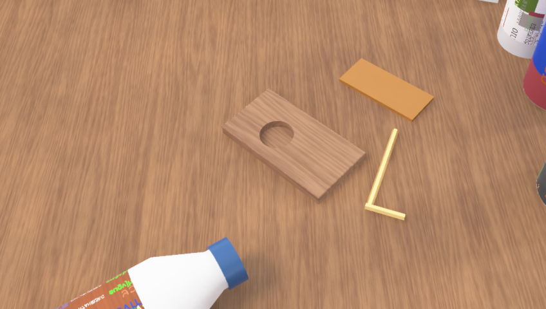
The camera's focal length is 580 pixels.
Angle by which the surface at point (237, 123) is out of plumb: 90°
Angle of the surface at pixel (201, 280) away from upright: 51°
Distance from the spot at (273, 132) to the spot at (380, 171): 8.9 cm
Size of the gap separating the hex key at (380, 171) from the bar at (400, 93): 1.5 cm
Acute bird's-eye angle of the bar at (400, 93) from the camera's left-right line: 42°
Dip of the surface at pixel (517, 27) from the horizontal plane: 90°
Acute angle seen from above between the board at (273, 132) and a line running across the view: 44°
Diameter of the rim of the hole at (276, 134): 2.6 cm
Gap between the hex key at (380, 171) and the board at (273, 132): 1.2 cm
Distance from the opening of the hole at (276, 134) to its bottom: 0.7 cm
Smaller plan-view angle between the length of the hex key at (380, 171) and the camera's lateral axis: 68°
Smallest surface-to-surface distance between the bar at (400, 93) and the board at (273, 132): 4.8 cm
